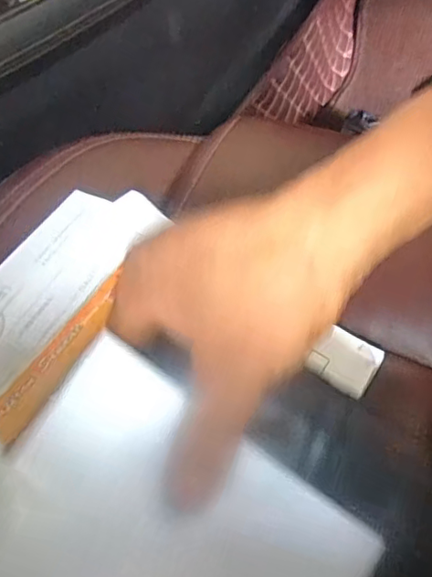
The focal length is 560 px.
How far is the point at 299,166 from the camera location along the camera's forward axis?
439 millimetres

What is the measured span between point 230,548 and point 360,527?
5.4cm

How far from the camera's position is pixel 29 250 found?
1.153ft

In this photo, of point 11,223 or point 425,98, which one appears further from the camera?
point 11,223

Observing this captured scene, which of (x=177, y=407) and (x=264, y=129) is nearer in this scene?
(x=177, y=407)

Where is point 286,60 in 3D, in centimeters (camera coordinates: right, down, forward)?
(9.3, -29.0, 68.0)

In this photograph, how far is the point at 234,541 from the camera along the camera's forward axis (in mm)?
240

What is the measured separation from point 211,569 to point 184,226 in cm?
13.8

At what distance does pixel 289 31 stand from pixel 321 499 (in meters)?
0.602

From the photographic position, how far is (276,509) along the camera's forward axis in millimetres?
239

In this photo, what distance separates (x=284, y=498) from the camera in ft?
0.781

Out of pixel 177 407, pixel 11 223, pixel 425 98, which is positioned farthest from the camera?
pixel 11 223

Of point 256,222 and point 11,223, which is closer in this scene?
point 256,222

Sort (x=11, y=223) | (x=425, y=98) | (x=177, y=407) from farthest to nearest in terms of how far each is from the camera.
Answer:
(x=11, y=223), (x=177, y=407), (x=425, y=98)

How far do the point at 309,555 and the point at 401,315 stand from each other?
0.156 meters

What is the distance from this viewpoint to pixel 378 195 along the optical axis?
0.197 meters

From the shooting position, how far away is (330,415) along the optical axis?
0.835 feet

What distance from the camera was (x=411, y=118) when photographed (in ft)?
0.665

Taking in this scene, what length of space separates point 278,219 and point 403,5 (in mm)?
777

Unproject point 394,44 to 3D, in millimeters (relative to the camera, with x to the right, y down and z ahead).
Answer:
(306, -416, 884)

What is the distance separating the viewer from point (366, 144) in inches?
8.17

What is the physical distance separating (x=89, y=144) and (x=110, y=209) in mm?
86

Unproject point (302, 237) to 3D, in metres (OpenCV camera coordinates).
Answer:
(0.033, -0.019, 0.200)
